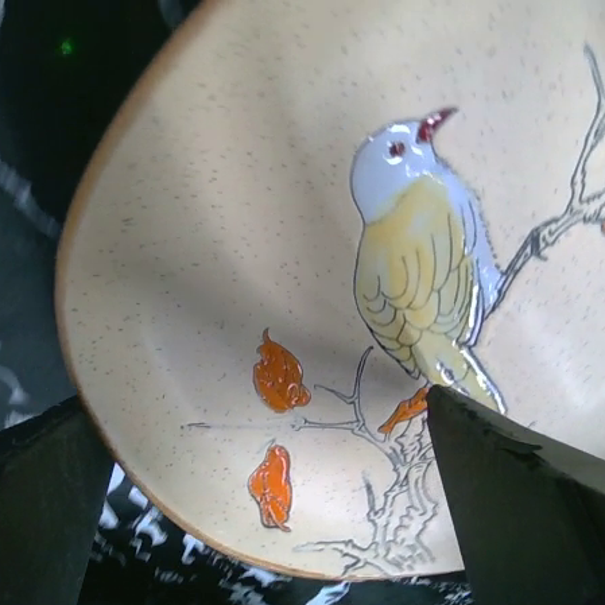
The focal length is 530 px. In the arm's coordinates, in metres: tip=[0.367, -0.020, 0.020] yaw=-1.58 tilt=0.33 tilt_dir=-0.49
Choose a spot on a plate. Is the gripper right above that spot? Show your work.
Plate: at (255, 241)
Where the gripper would land: (276, 396)
Error right in the image: about -0.006 m
Error up in the image: about 0.052 m
Image right, in the arm's axes = (cos(yaw), sin(yaw)) = (cos(-1.58), sin(-1.58)) = (-0.009, -1.000)
Image up, in the arm's axes = (-sin(yaw), cos(yaw)) = (1.000, -0.009)
Move = error right * image right + error up * image up = -0.006 * (-0.009, -1.000) + 0.052 * (1.000, -0.009) = (0.052, 0.006) m
New position = tip + move = (0.367, -0.020) + (0.052, 0.006) = (0.419, -0.014) m
Length of the move = sqrt(0.052^2 + 0.006^2) = 0.052 m
Lined up (within 0.02 m)? 0.052 >= 0.02, so no
